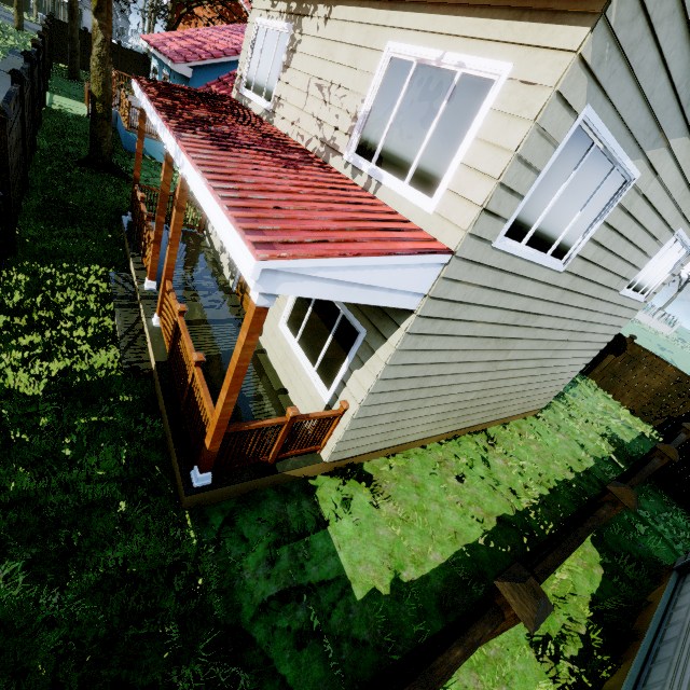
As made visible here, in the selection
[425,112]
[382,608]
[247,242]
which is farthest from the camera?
[382,608]

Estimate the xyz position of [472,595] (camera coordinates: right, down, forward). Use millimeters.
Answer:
(1817, 3565, 4906)

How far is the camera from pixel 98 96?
33.9 feet

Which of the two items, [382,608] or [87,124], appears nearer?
[382,608]

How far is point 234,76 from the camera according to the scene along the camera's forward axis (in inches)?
459

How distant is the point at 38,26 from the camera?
116ft

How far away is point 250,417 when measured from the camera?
533 cm

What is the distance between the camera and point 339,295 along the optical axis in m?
3.16

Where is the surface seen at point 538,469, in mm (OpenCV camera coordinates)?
(4584, 2950, 8172)

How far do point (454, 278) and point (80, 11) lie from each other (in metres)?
66.6

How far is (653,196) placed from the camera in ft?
16.1

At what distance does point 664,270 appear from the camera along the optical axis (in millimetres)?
7594

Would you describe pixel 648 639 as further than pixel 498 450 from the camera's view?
No

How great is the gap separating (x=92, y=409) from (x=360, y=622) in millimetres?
4430

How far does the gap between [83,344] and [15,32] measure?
35.1m

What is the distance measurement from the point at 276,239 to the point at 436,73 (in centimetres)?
285

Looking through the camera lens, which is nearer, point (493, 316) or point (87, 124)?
point (493, 316)

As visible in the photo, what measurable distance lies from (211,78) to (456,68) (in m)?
14.9

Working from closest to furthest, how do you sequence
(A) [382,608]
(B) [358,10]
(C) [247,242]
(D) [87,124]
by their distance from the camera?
(C) [247,242]
(A) [382,608]
(B) [358,10]
(D) [87,124]

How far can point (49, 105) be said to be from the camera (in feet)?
49.9

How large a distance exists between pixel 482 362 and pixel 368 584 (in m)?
3.68

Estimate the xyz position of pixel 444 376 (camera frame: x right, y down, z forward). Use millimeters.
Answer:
(1556, 496, 5383)

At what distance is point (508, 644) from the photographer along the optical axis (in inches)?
180
